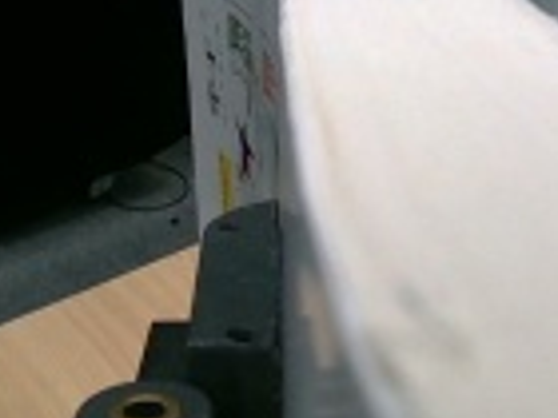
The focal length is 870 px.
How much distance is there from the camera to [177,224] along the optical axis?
67.81 inches

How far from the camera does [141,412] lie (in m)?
0.078

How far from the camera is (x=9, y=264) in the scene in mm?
1610

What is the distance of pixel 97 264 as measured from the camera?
160.6 centimetres

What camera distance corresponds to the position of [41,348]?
473 millimetres
